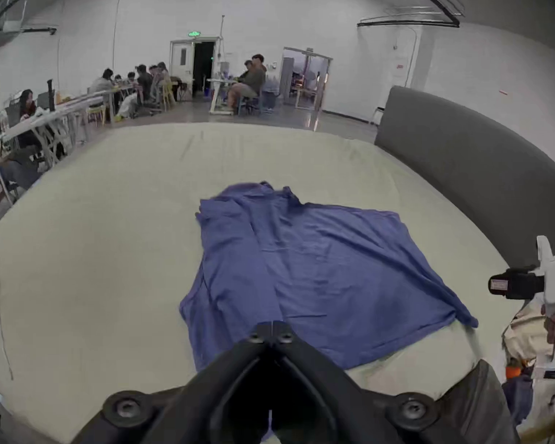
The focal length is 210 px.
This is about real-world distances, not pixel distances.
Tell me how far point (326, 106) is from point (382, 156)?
6747 millimetres

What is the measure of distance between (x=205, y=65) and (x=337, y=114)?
4892 millimetres

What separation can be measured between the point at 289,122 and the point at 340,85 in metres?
3.908

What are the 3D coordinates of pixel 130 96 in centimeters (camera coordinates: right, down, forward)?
(-299.1, -266.5, 305.2)

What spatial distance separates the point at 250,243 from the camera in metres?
0.378

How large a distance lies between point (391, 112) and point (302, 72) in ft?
20.667

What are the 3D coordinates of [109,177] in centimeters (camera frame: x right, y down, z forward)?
(-54.6, -15.4, 52.3)

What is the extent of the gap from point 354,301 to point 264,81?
4.335m

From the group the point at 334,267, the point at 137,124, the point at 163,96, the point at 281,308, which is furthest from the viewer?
the point at 163,96

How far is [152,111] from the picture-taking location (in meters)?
3.518

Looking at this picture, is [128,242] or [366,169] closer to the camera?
[128,242]

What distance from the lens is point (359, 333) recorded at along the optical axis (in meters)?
0.279

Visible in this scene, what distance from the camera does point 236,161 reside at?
0.711 metres

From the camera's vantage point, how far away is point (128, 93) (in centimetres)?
310.4

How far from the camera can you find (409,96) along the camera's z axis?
103.4cm

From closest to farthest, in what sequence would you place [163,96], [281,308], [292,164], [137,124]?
[281,308] < [292,164] < [137,124] < [163,96]

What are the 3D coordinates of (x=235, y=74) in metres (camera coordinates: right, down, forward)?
(-1.251, -4.626, 5.321)

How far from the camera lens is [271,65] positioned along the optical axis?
5.394 m

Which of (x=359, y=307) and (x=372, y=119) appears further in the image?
(x=372, y=119)

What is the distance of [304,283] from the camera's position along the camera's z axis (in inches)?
13.47

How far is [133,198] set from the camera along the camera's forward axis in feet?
1.497

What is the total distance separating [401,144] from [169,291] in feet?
4.900
